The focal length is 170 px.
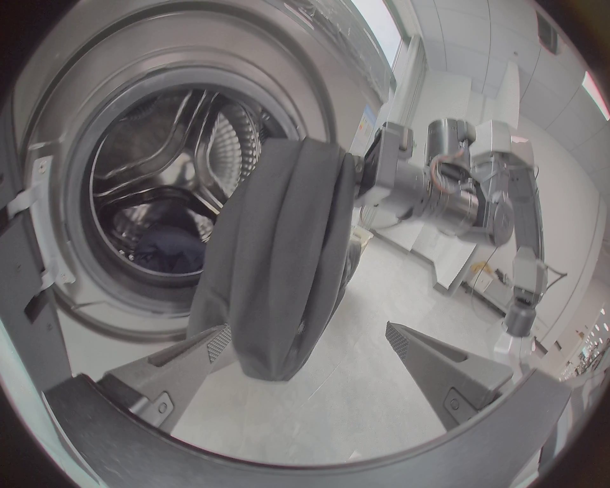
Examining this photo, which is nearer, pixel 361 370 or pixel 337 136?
pixel 337 136

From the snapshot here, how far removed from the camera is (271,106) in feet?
0.487

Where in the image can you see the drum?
[159,158]

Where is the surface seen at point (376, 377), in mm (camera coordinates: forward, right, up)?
(524, 289, -542)

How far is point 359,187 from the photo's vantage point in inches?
5.87

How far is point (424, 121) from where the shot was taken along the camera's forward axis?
1521mm

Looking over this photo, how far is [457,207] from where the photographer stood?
127mm

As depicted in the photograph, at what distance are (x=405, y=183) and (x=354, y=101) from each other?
19.8cm

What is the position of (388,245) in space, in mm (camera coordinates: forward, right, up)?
(2204, 1187, -38)

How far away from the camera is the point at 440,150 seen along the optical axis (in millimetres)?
128

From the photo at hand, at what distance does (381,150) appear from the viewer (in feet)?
0.339

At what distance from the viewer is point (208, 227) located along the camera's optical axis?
470mm

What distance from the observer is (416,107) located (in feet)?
4.923

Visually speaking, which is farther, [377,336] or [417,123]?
[417,123]

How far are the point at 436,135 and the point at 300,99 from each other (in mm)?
164

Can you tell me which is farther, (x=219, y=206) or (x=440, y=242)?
(x=440, y=242)

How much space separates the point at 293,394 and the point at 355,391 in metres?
0.235

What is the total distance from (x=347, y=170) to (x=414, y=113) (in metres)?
2.533
